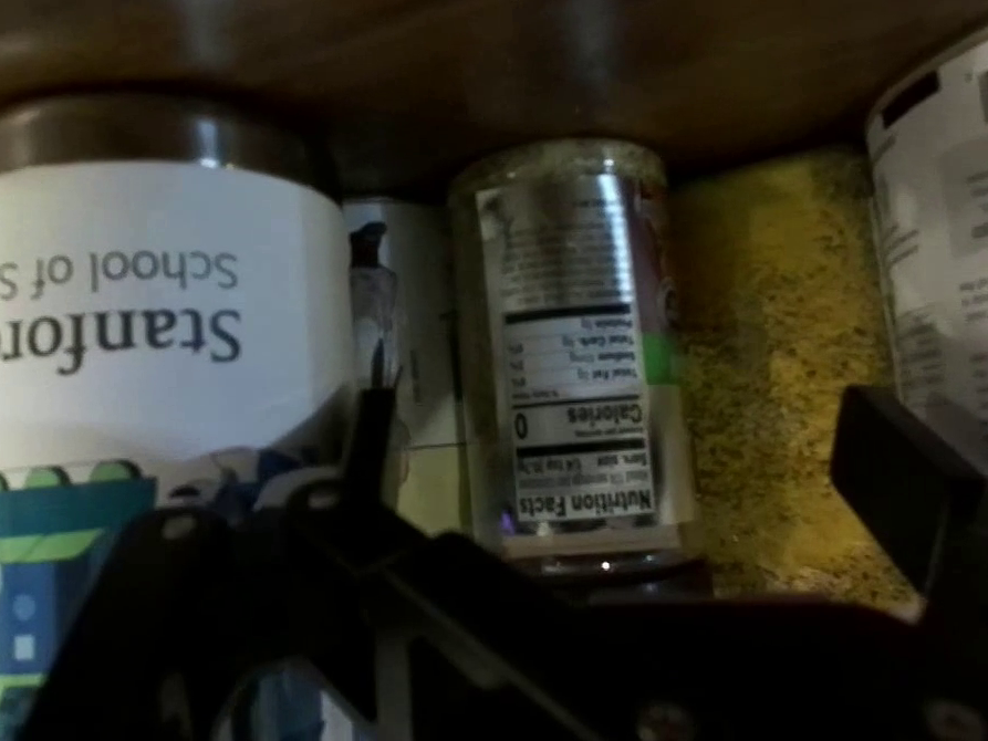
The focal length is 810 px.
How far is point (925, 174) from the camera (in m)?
0.159
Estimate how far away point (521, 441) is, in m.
0.178
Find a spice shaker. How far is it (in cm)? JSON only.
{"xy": [576, 353], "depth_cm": 17.8}
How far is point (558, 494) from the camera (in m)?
0.175
